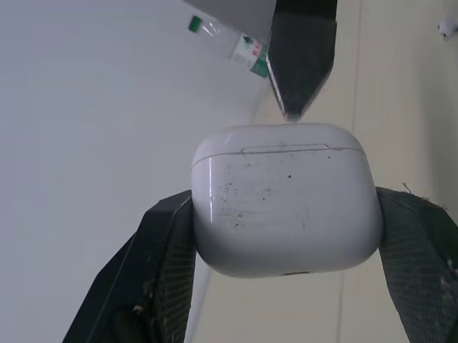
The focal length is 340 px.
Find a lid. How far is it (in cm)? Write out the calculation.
Position in the image: (288, 137)
Opposite edges: (199, 146), (350, 134)
Apparent span = sqrt((350 - 199)**2 + (146 - 134)**2) = 151 px
Actual span ~ 4.4 cm
Distance from the camera = focal length * actual span / apparent span = 340 * 4.4 / 151 = 9.9 cm
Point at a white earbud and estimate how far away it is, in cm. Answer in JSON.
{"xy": [449, 27], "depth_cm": 25.3}
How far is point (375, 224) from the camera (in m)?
0.088
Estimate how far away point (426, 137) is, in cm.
23.2
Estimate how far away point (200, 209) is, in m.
0.087
